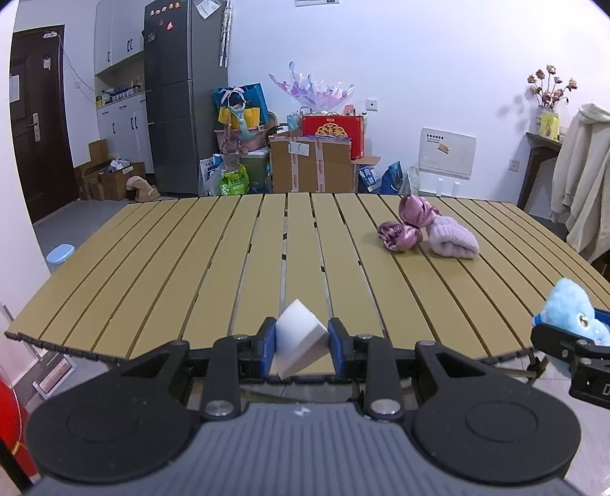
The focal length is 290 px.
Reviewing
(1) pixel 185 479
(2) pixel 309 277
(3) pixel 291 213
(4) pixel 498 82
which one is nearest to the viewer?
(1) pixel 185 479

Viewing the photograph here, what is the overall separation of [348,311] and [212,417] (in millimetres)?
300

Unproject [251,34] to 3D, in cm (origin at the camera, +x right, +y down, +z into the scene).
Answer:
(-44.9, -186.4, 185.6)

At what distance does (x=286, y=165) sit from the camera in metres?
1.716

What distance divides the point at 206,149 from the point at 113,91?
5.740 ft

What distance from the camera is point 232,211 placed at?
0.637m

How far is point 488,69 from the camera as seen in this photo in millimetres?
1418

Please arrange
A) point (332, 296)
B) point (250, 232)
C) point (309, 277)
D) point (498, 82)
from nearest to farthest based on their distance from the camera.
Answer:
point (332, 296) → point (309, 277) → point (250, 232) → point (498, 82)

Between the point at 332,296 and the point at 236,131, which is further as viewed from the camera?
the point at 236,131

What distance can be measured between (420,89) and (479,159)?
27.07 inches

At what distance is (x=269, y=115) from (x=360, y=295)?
7.058ft

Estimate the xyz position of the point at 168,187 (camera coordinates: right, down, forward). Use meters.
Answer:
(-1.178, -0.583, 2.233)

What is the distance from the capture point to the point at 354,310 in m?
0.345

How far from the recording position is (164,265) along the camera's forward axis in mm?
435

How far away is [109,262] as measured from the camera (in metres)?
0.442

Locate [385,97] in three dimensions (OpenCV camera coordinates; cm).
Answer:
(60.8, -117.3, 183.3)

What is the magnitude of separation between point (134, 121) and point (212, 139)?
1079 millimetres

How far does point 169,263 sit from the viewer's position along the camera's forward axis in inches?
17.37

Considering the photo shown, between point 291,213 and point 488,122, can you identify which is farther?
point 488,122

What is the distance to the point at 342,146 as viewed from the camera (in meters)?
1.550

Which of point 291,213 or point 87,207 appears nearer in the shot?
point 291,213

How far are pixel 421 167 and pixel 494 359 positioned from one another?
2.010 m

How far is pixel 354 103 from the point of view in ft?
6.333
